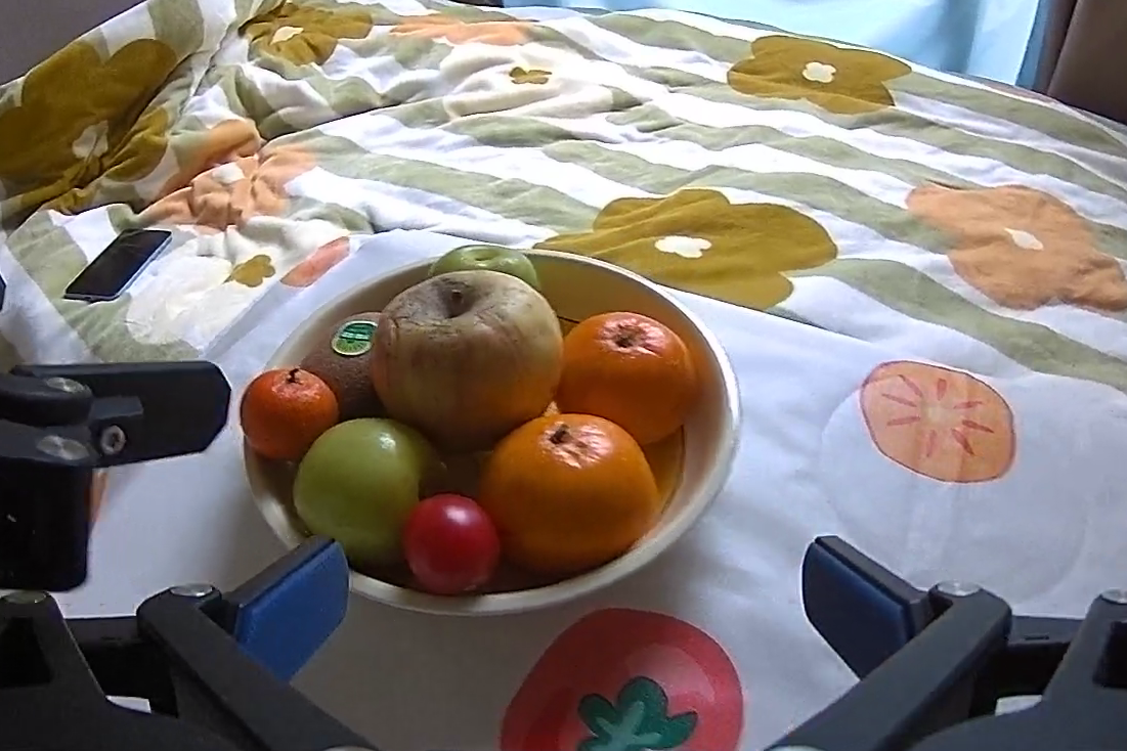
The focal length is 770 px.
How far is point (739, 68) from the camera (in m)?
1.119
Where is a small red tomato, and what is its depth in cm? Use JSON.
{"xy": [450, 543], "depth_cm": 23.4}
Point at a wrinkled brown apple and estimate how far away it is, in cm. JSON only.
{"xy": [467, 360], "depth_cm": 26.3}
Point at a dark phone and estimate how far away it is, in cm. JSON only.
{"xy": [118, 263], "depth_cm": 77.2}
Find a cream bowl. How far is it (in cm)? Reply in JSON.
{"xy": [717, 391], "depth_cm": 30.3}
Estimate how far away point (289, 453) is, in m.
0.270
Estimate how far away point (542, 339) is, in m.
0.277
